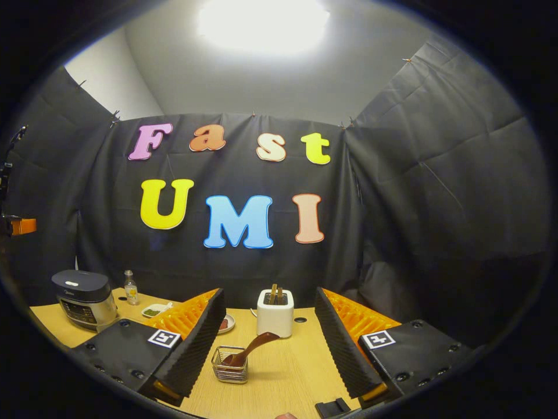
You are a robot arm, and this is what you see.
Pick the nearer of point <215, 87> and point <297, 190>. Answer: point <297, 190>
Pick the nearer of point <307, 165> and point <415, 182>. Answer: point <415, 182>
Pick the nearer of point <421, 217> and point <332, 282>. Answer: point <421, 217>
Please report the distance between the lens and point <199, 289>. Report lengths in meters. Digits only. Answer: 0.822
